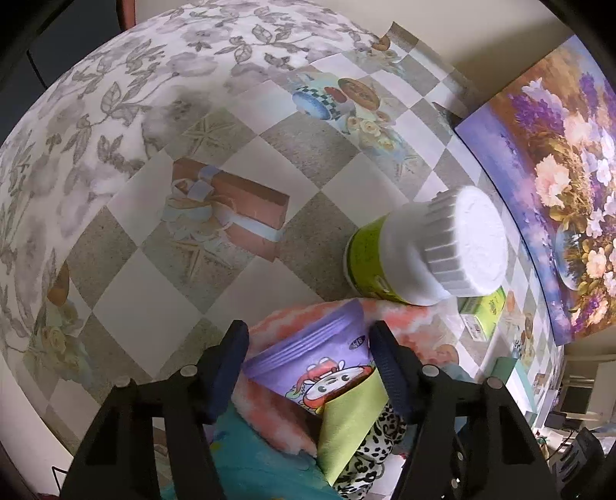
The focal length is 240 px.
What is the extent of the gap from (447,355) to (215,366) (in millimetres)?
222

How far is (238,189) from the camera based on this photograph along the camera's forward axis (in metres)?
0.161

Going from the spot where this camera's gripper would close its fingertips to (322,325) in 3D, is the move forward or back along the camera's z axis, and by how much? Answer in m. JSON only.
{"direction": "back", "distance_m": 0.026}

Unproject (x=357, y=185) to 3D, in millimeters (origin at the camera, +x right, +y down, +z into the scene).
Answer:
(43, -67, 189)

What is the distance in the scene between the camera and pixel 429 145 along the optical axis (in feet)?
0.747

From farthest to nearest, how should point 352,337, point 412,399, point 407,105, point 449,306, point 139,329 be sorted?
point 407,105 > point 449,306 > point 139,329 > point 352,337 > point 412,399

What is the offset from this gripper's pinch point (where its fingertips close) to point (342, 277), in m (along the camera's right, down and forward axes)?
(0.027, -0.025, 0.044)

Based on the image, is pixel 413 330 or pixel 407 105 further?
pixel 407 105

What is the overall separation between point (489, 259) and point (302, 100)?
20.5 centimetres

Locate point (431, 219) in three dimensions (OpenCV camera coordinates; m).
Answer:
(0.053, -0.019, 0.089)

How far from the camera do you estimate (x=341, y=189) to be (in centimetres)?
18.4

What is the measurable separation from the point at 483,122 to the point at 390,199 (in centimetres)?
22.0

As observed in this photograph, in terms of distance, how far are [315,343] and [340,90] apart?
247mm

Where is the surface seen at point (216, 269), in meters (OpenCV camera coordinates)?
(-0.061, 0.003, 0.150)

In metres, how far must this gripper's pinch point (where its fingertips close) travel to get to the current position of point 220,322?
0.060

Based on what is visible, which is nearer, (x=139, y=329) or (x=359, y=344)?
(x=359, y=344)

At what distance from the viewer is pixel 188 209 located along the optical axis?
149 mm

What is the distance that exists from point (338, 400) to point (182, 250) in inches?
5.35

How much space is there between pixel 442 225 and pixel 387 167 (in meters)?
0.144

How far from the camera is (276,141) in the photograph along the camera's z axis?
17.4cm

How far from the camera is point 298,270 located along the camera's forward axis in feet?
0.544

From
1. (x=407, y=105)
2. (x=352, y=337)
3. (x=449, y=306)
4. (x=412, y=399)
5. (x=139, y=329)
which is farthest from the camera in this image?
(x=407, y=105)

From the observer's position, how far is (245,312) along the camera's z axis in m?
0.152

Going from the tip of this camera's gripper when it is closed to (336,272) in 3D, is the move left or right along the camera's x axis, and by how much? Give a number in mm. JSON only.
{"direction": "right", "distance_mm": 22}

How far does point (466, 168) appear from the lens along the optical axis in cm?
24.5

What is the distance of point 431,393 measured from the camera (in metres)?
0.063

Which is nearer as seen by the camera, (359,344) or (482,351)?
(359,344)
